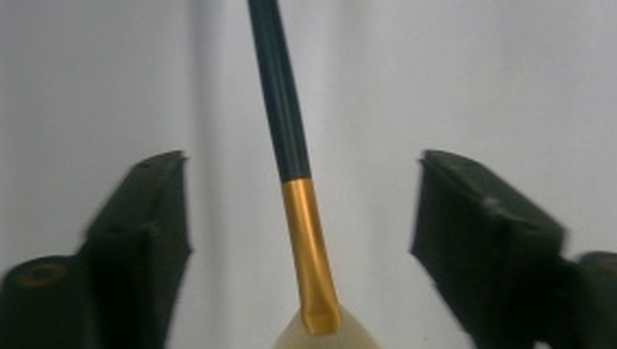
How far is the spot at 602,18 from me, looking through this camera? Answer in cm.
19.6 cm
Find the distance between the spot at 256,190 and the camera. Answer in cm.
18.2 cm
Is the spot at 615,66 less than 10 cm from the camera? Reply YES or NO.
NO
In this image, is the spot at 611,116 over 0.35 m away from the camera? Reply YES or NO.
NO
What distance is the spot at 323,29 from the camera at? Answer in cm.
18.1 cm
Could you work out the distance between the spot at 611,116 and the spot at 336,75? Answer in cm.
11.3 cm
